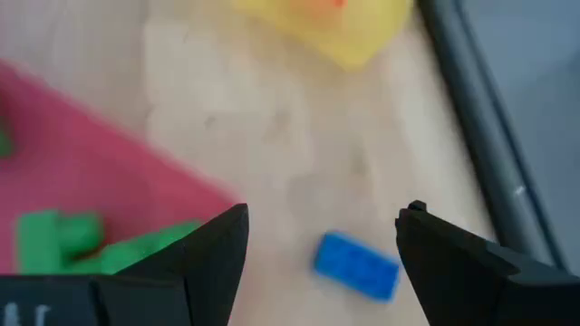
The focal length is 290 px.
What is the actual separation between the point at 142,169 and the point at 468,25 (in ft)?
1.346

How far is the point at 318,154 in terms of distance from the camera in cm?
26.5

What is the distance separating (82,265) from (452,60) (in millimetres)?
378

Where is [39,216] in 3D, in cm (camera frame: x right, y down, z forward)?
(-15.4, 3.2, 17.7)

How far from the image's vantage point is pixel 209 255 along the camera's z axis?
0.070 m

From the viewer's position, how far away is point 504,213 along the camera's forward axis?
271mm

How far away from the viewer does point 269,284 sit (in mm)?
224

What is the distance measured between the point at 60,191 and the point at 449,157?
34.0 centimetres

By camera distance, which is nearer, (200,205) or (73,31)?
(200,205)

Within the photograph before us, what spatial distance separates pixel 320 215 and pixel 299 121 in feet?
0.286

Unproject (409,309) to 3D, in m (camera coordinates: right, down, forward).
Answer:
(0.097, 0.119, 0.239)

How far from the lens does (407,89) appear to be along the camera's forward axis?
309mm

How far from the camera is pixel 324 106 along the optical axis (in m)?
0.281

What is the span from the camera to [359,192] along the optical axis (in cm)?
26.2

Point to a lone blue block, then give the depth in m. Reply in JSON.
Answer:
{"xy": [357, 265], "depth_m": 0.221}

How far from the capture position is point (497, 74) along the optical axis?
357mm

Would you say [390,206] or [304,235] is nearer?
[304,235]
